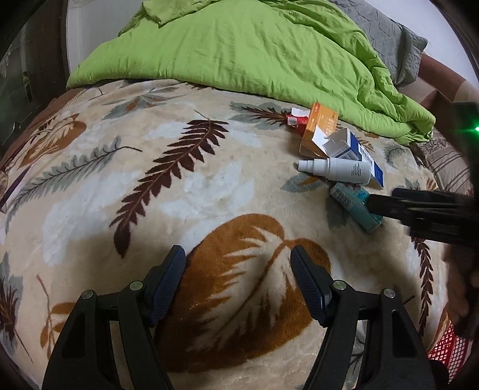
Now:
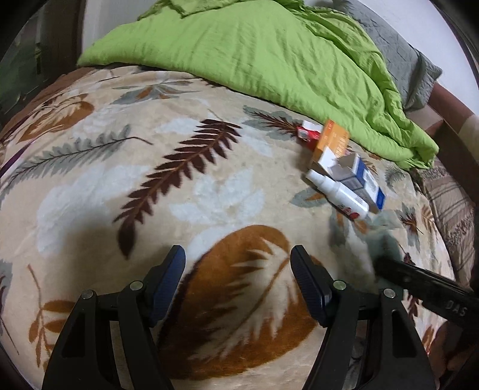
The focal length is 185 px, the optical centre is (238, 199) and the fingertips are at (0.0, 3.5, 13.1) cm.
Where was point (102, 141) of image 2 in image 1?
[96, 154]
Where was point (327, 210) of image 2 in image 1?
[322, 192]
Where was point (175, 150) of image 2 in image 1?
[163, 153]
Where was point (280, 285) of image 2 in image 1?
[276, 272]
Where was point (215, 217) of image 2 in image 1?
[205, 210]
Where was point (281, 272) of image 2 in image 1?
[276, 258]
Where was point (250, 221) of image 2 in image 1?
[241, 211]
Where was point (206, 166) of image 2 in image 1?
[194, 164]
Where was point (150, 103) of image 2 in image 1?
[137, 114]
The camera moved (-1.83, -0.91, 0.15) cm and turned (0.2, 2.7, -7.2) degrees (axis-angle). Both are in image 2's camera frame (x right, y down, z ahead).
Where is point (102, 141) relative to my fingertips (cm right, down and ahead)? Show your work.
In image 1: (96, 154)
Lens distortion: too large to triangulate
Estimated depth: about 17.1 cm
Right of the camera: about -16.5 cm
Down from the camera: about -7.1 cm
Offset = (right, down, depth) - fingertips = (-16.5, -7.1, 17.1) - (0.0, 3.5, 13.1) = (-16.5, -10.6, 4.0) cm
Between the fingers? no
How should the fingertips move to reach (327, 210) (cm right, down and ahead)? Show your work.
In image 1: (322, 192)
Lens distortion: too large to triangulate
Estimated depth: about 21.3 cm
Right of the camera: about 11.3 cm
Down from the camera: about 1.3 cm
Offset = (right, down, depth) - fingertips = (11.3, 1.3, 21.3) - (0.0, 3.5, 13.1) = (11.3, -2.2, 8.2) cm
Between the fingers? no
